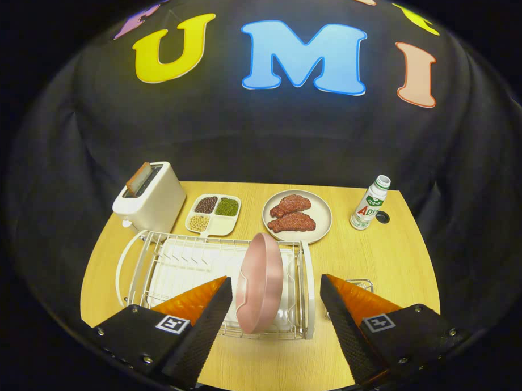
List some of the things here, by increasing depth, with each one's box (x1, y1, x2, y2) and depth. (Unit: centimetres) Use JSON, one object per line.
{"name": "bread slice", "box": [126, 162, 153, 197], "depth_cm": 38.6}
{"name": "metal dish rack", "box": [116, 231, 315, 339], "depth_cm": 40.0}
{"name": "white green bottle", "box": [350, 175, 390, 230], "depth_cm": 41.6}
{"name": "white toaster", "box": [112, 162, 186, 233], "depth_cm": 44.2}
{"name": "white divided plate", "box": [185, 194, 241, 237], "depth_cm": 50.2}
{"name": "cooked steak", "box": [268, 212, 316, 233], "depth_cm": 51.3}
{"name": "white divided plate", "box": [262, 190, 332, 244], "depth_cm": 55.6}
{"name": "cooked steak", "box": [270, 194, 311, 218], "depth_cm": 56.4}

